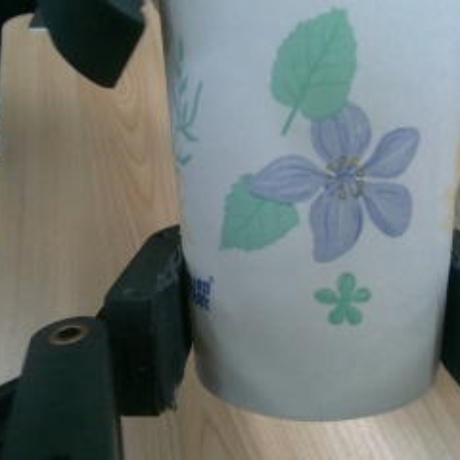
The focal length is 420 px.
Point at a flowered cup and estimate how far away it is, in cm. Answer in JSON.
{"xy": [315, 85], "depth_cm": 6.1}
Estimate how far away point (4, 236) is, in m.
0.258
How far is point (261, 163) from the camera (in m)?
0.065
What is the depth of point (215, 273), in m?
0.074
